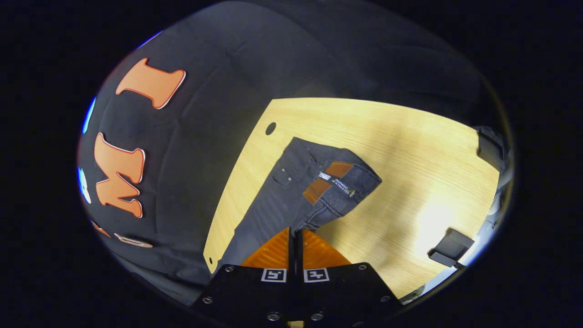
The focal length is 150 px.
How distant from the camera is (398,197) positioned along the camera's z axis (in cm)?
18.1

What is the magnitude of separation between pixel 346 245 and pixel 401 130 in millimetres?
254

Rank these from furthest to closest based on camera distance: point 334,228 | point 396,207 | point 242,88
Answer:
1. point 242,88
2. point 334,228
3. point 396,207

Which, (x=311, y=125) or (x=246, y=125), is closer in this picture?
(x=311, y=125)

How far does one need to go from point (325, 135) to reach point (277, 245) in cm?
28.9

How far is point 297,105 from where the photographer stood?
0.456 m

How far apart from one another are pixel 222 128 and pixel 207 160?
151 mm

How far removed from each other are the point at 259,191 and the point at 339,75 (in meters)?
0.626

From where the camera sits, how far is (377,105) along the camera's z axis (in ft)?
0.829

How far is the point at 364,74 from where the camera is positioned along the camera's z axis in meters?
0.452

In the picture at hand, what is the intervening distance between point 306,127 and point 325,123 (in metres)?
0.062

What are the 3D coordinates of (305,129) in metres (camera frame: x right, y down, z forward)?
(0.036, -0.120, 0.384)

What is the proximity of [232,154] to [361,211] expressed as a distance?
1.737 ft

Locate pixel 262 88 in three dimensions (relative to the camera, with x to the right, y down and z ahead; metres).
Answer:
(-0.126, -0.382, 0.523)

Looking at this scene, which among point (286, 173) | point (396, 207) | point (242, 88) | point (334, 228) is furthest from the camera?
point (242, 88)

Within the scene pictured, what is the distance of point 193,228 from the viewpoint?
558 millimetres

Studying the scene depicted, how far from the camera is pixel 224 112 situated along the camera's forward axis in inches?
18.47

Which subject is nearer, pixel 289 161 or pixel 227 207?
pixel 289 161

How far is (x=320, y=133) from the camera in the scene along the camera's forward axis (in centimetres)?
34.1

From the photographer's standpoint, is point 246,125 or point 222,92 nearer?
point 222,92

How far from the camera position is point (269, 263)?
0.077 metres

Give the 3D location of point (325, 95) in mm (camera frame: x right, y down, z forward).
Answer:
(162, -392, 612)

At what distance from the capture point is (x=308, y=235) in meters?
0.116
